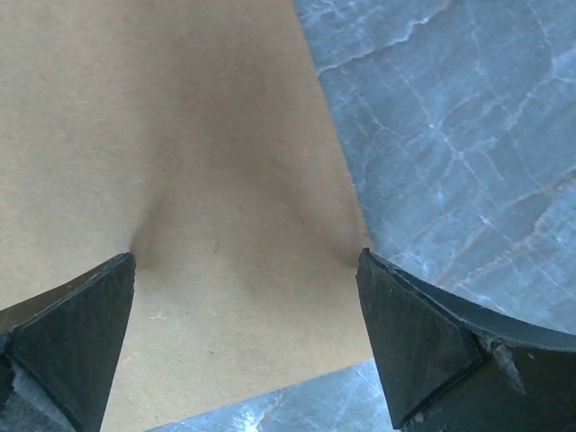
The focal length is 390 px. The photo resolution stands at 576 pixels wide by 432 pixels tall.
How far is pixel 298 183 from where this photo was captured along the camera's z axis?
149mm

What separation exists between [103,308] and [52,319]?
30 mm

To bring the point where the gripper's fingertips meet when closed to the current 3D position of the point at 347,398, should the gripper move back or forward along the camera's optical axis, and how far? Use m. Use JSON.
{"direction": "forward", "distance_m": 0.031}

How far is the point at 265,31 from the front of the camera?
0.133 metres

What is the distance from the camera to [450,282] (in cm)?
16.7

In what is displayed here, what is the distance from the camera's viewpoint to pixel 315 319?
0.166 m

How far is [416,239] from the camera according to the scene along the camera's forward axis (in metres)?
0.160

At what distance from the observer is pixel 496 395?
2.73 inches

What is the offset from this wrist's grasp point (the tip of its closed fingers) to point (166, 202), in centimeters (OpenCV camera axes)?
(-3.0, -2.2, -0.2)

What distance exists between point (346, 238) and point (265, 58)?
7.4 centimetres

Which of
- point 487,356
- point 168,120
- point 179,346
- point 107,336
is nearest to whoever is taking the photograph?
point 487,356

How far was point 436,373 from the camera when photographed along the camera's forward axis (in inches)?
3.56

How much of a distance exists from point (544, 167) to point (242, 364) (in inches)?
5.66

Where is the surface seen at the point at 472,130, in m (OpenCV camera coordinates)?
(0.067, -0.032, 0.149)

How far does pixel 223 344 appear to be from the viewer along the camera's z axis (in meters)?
0.166

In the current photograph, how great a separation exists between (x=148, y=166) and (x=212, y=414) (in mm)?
117

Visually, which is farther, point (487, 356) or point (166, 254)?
point (166, 254)

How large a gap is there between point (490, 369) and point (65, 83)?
14.9cm

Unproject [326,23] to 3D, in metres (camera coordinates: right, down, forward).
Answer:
(0.013, -0.065, 0.134)

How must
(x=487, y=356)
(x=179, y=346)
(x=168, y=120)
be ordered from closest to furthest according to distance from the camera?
(x=487, y=356)
(x=168, y=120)
(x=179, y=346)

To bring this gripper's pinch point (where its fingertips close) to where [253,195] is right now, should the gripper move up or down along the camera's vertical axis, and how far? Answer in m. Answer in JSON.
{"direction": "up", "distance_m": 0.025}

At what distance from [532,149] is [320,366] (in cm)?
12.0

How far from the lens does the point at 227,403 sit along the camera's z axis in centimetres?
17.5

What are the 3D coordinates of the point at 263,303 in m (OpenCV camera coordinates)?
(-0.011, 0.037, 0.162)

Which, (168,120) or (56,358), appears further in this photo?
(168,120)

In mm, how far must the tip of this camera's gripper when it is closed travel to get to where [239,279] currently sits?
13
